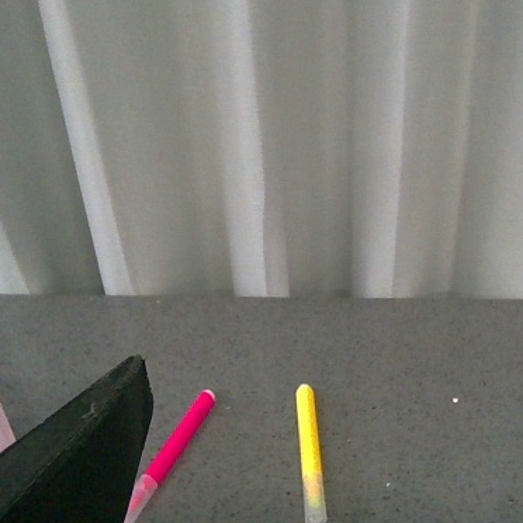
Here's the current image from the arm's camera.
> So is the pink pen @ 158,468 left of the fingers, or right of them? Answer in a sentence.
With the gripper as reference, the pink pen @ 158,468 sits to the left.
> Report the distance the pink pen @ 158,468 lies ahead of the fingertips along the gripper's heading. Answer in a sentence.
The fingertips would draw even with the pink pen @ 158,468 after a forward move of 20.8 cm.
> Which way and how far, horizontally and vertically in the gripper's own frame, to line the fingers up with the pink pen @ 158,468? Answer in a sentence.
Aligning the claw with the pink pen @ 158,468 in the gripper frame takes 13.6 cm to the left and 28.8 cm down.
